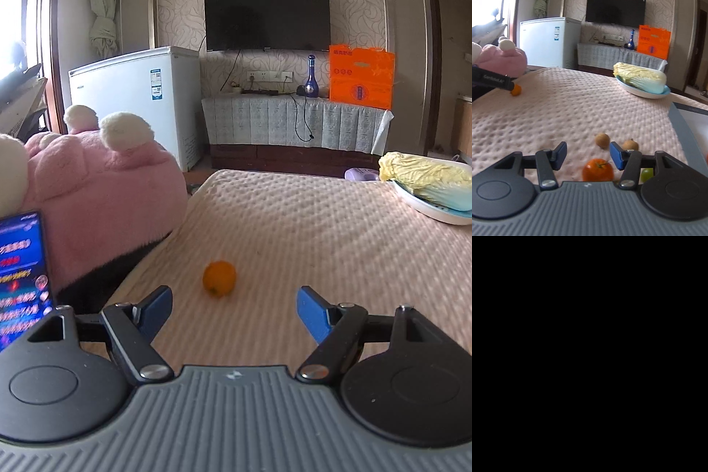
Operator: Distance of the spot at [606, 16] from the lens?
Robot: 1597 mm.
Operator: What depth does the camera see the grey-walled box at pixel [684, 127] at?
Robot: 222 mm.
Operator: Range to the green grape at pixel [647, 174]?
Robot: 148 mm.
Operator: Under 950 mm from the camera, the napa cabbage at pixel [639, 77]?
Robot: Yep.
